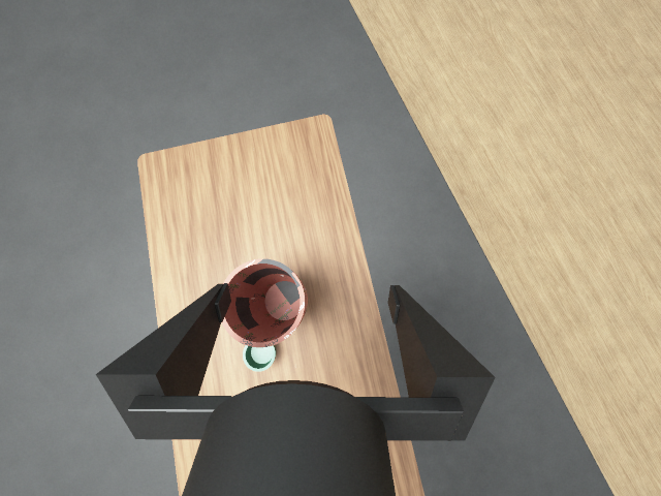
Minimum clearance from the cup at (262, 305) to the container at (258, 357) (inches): 0.6
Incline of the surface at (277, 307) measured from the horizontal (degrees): 0
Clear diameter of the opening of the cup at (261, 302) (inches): 2.1
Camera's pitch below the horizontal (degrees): 81
